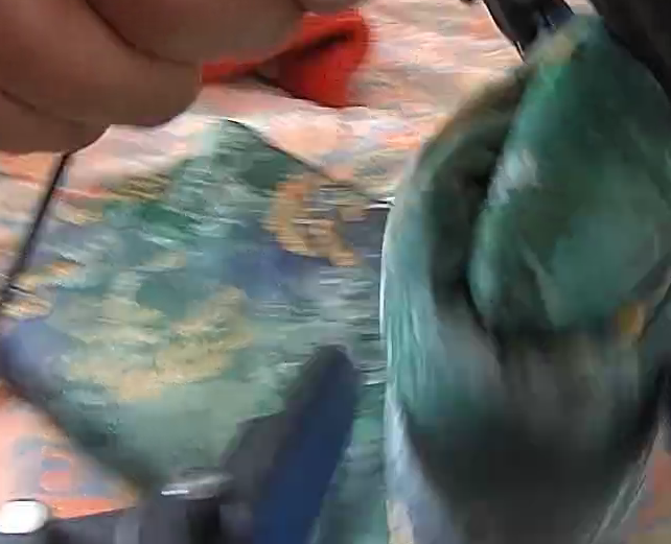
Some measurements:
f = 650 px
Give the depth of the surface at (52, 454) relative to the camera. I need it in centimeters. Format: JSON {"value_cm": 27.8}
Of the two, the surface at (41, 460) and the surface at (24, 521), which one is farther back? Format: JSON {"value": "surface at (41, 460)"}
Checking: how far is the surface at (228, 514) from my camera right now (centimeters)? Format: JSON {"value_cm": 8.5}
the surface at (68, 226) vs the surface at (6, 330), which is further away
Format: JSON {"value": "surface at (68, 226)"}
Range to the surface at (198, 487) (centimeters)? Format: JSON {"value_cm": 9.1}
